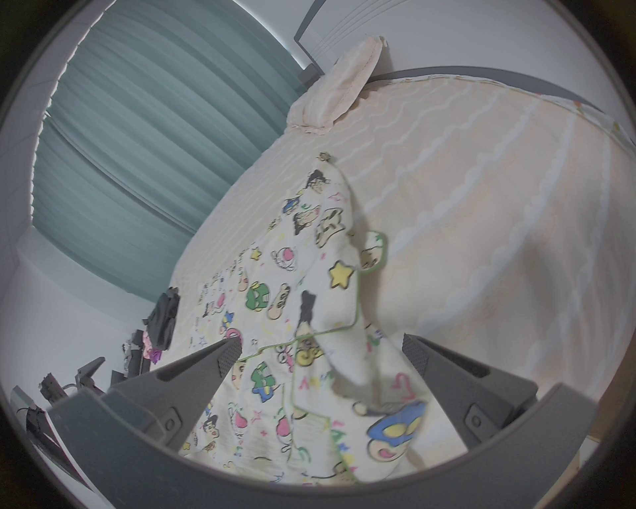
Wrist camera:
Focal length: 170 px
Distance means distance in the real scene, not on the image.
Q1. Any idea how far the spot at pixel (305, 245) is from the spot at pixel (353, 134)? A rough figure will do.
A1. 12 inches.

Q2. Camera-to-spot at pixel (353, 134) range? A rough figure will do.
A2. 14 inches.

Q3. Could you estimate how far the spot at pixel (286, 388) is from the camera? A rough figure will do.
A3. 6 inches.

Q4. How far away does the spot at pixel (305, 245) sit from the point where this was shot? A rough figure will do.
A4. 9 inches.

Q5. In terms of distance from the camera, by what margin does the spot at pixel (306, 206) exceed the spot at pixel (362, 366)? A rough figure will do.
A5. 7 inches.

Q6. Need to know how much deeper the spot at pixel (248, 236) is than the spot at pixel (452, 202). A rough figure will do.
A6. 11 inches.

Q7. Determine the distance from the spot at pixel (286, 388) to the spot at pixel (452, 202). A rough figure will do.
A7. 10 inches.

